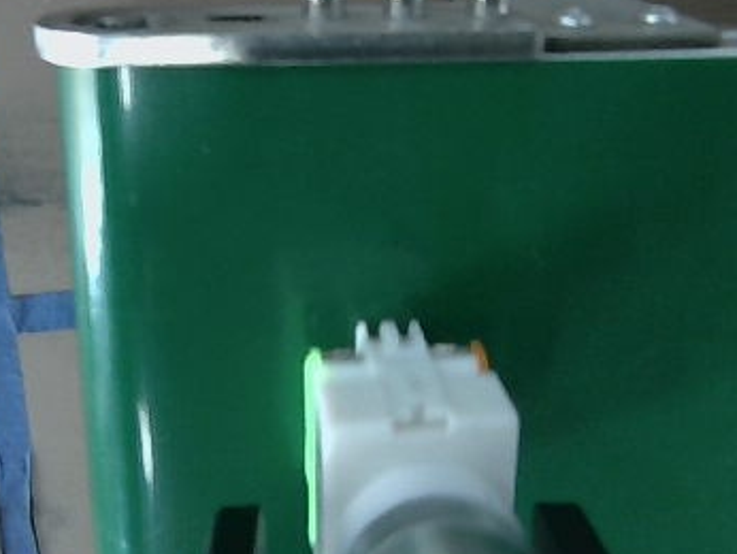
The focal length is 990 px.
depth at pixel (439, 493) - 14.4 centimeters
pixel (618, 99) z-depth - 16.9 centimeters
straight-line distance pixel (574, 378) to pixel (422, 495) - 5.7 centimeters
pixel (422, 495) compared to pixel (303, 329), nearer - Pixel (422, 495)
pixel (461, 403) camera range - 15.3 centimeters
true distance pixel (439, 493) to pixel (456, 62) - 6.8 centimeters
